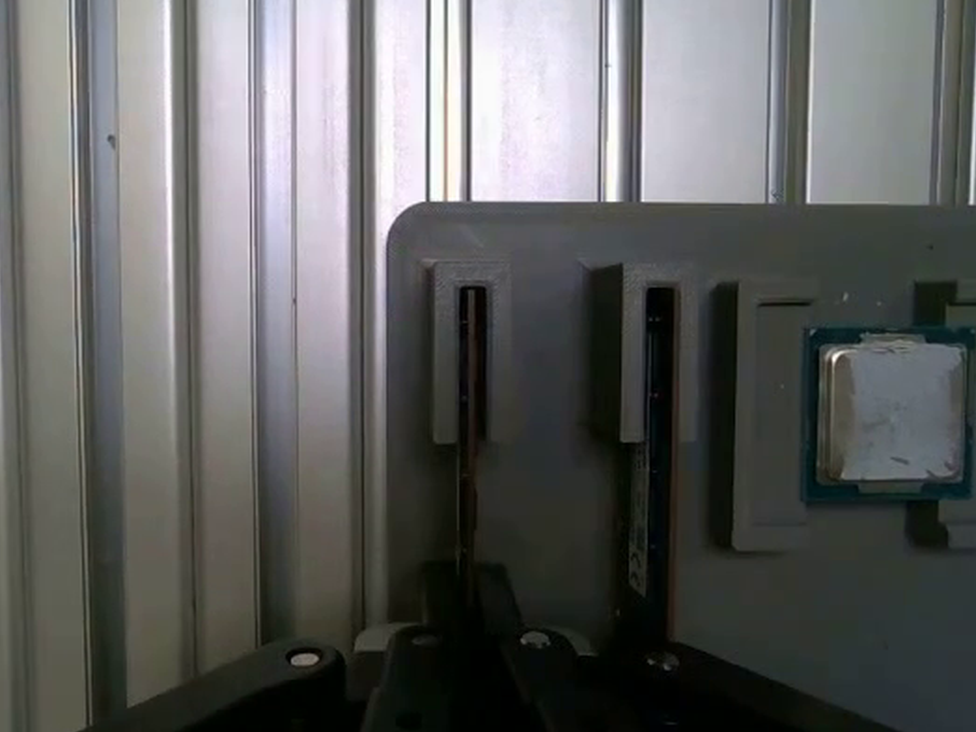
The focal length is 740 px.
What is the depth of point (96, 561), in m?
0.17
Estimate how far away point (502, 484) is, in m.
0.17
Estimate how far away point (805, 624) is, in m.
0.17
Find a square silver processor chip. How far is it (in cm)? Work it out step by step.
Location: (892, 389)
Opposite edges: (891, 335), (891, 484)
Apparent span = 484 - 335 = 149 px
True span: about 3.2 cm
Distance from the camera = focal length * true span / apparent span = 740 * 3.2 / 149 = 15.9 cm
